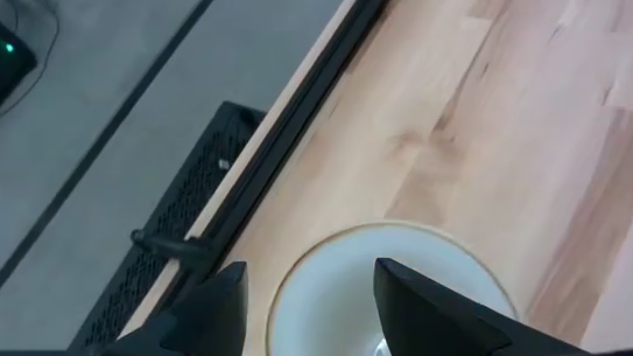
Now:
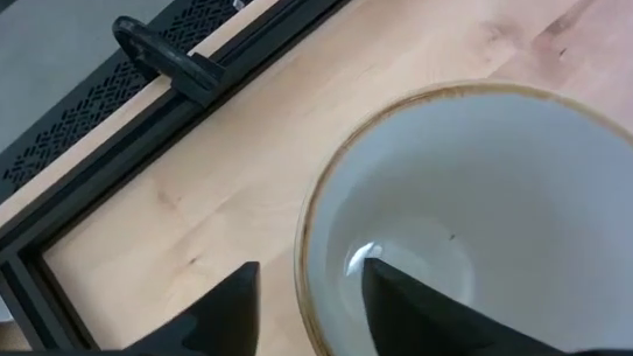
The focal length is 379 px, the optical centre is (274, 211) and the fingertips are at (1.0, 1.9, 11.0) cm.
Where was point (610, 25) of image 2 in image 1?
[478, 109]
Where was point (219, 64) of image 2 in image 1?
[209, 238]
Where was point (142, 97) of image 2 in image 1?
[163, 277]
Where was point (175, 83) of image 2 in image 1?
[182, 262]
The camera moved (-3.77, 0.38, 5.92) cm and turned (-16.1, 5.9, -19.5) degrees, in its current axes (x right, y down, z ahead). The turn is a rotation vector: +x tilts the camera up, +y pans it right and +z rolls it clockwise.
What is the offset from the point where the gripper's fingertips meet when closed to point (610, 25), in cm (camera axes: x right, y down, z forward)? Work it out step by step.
Match in image 1: (478, 109)
Lens distortion: small
Corrected for the turn = (478, 109) rotated by (16.1, -5.9, 19.5) degrees = (488, 69)
Shift in x = 488 - 610 = -122 px
Pixels from centre = 488 - 274 = 214 px
Depth = (focal length * move right - pixels from centre * move ahead) / shift = (379 * (-3.77) - 214 * 5.92) / (-122) = (-1428.83 - 1266.88) / (-122) = -2695.71 / (-122) = 22.1 cm
Right of the camera: about 19.8 cm
Down from the camera: about -11.0 cm
Offset = (right, down, depth) - fingertips = (19.8, -11.0, 22.1) - (1.0, 1.9, 11.0) = (18.8, -12.9, 11.1) cm
Between the fingers? no
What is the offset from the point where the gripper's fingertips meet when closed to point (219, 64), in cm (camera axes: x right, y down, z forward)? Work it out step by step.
Match in image 1: (209, 238)
Lens distortion: small
Corrected for the turn = (209, 238) rotated by (16.1, -5.9, 19.5) degrees = (179, 100)
Shift in x = 179 - 219 = -40 px
Pixels from centre = 179 - 274 = -95 px
Depth = (focal length * move right - pixels from centre * move ahead) / shift = (379 * (-3.77) - (-95) * 5.92) / (-40) = (-1428.83 - (-562.4)) / (-40) = -866.43 / (-40) = 21.7 cm
Right of the camera = (x - centre x) * depth / focal length = (219 - 274) * 21.7 / 379 = -3.1 cm
Down from the camera = (y - centre y) * depth / focal length = (64 - 211) * 21.7 / 379 = -8.4 cm
Offset = (right, down, depth) - fingertips = (-3.1, -8.4, 21.7) - (1.0, 1.9, 11.0) = (-4.1, -10.3, 10.7) cm
Between the fingers? no
